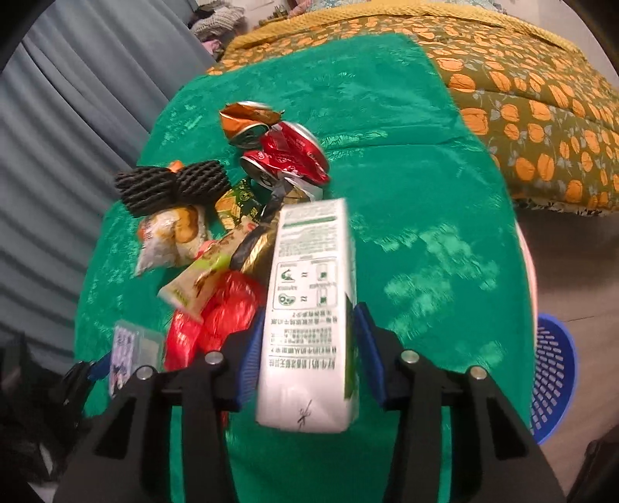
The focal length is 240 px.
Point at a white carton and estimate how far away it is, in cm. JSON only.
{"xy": [308, 378], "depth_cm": 8.6}
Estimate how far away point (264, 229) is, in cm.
15.4
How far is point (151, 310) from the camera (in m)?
0.218
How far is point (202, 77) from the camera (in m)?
0.508
